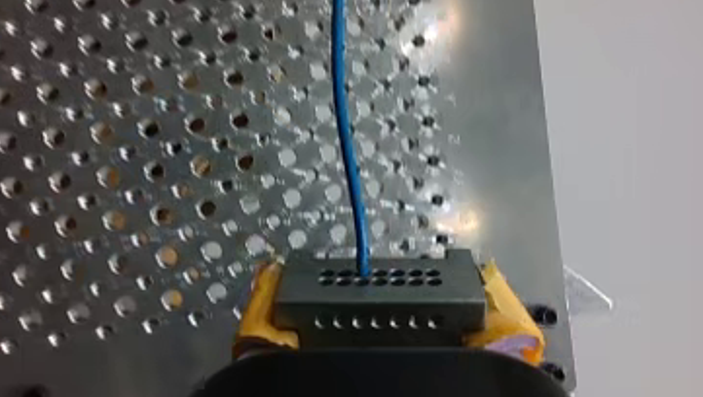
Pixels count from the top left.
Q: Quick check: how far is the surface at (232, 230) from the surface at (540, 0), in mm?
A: 202 millimetres
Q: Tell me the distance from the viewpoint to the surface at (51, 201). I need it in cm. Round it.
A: 27 centimetres
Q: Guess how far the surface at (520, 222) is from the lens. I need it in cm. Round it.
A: 29 centimetres
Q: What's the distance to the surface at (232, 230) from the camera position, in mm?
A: 277 millimetres
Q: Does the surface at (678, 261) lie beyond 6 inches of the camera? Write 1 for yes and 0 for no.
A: 1
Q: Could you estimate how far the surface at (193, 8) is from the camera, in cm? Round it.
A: 27 centimetres
